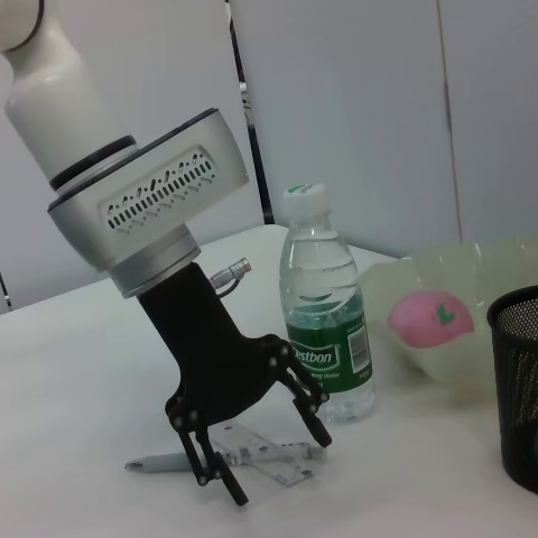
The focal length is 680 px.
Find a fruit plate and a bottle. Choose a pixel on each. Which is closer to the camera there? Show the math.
Fruit plate: pixel (476, 271), depth ≈ 64.7 cm
Bottle: pixel (322, 299), depth ≈ 48.0 cm
Comparison: 48.0 < 64.7
Closer: bottle
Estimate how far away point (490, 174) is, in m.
0.658
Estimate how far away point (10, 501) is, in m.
0.508
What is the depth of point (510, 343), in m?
0.381
